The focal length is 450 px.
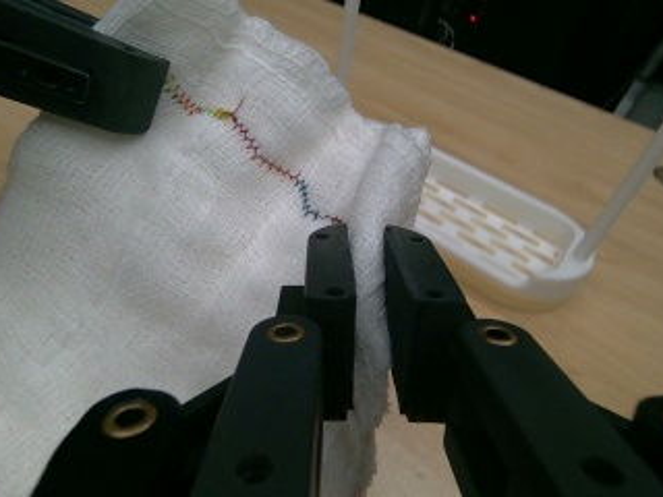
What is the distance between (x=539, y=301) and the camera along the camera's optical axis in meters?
0.216

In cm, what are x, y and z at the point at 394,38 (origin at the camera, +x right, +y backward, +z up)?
(7.0, -49.6, 23.2)

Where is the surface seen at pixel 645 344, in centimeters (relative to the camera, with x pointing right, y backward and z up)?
(15.5, -22.1, -4.7)

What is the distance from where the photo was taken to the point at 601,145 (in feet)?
1.246

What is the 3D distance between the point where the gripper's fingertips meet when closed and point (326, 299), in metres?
0.039

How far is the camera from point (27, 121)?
0.281 metres

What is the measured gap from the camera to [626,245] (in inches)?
11.01

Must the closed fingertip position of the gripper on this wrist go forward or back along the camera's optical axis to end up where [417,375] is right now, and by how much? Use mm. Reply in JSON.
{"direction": "back", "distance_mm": 34}

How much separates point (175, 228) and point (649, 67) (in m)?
1.630

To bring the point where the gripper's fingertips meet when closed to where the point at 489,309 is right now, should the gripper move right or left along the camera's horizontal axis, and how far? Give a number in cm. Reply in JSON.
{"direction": "right", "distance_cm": 6.9}

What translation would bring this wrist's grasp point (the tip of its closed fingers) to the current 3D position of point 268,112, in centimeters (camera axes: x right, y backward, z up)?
(-2.7, -2.0, 4.6)

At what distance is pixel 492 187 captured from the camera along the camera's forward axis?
261mm

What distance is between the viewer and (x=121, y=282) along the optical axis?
0.128 m

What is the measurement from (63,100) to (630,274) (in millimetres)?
287

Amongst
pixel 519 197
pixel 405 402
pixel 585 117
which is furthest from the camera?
pixel 585 117

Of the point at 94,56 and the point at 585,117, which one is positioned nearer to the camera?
the point at 94,56

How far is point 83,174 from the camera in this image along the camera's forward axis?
129 mm

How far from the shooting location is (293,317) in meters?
0.071

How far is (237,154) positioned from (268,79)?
24mm

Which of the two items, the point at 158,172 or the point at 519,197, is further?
the point at 519,197

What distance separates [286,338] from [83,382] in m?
0.063

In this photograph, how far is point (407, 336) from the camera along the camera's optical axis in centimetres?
8.0

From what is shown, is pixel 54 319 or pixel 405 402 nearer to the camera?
pixel 405 402

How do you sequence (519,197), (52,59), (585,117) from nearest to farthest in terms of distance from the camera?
(52,59)
(519,197)
(585,117)

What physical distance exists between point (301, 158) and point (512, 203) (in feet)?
0.564

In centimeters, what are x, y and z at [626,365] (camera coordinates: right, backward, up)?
(13.7, -20.9, -5.4)

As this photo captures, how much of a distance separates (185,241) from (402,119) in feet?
0.902
